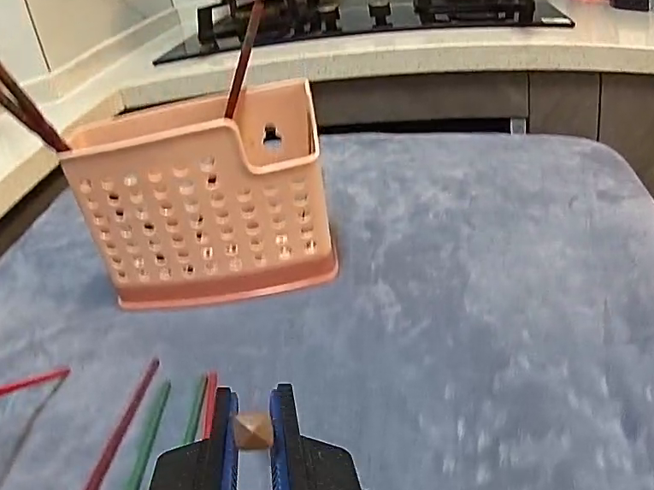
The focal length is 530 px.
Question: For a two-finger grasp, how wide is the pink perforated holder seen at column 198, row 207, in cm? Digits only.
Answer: 18.0

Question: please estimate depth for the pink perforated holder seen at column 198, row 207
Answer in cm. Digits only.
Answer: 37.4

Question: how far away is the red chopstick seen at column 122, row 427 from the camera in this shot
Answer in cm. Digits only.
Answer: 33.6

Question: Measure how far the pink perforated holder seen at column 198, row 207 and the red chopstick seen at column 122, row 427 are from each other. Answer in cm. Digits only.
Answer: 16.1

